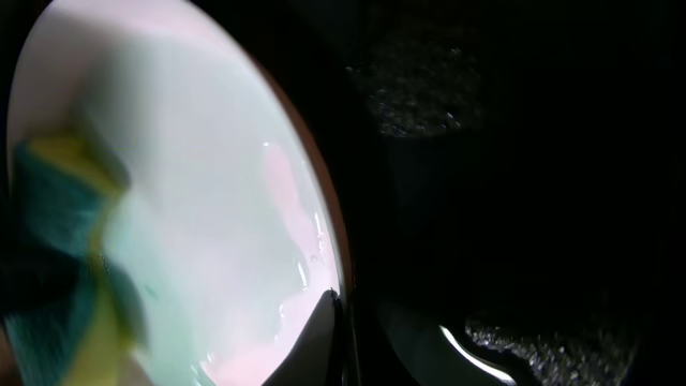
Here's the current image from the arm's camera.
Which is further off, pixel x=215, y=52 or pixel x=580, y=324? pixel x=215, y=52
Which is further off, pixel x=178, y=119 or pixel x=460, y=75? pixel x=178, y=119
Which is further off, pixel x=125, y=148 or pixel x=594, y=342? pixel x=125, y=148
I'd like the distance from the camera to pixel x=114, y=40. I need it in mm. 136mm
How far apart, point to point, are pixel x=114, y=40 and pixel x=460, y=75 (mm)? 133mm
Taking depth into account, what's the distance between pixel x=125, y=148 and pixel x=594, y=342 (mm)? 172mm
